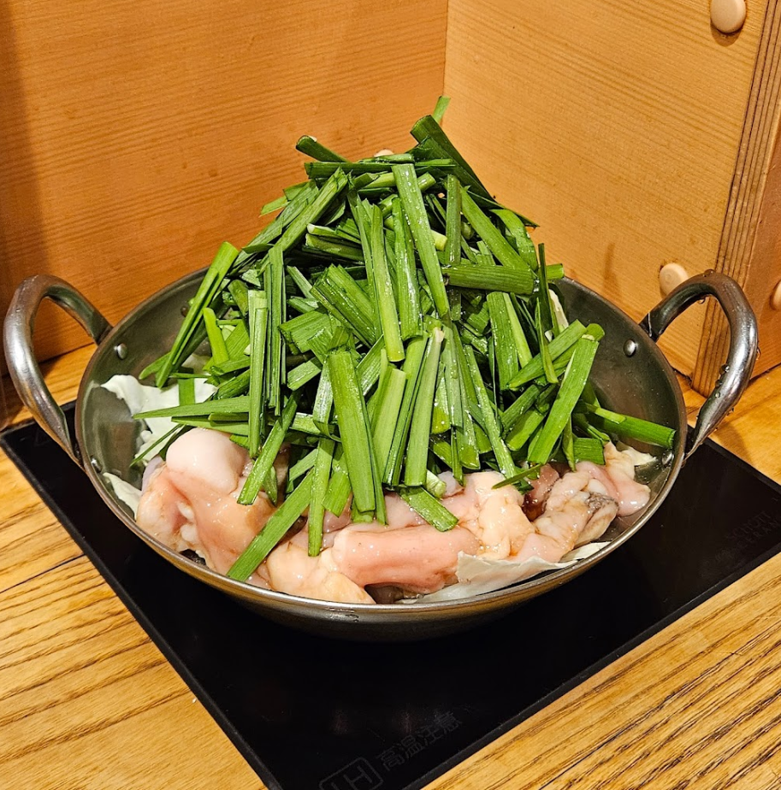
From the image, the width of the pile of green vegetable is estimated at 18.7 cm.
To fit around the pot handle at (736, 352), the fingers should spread 4.2 cm.
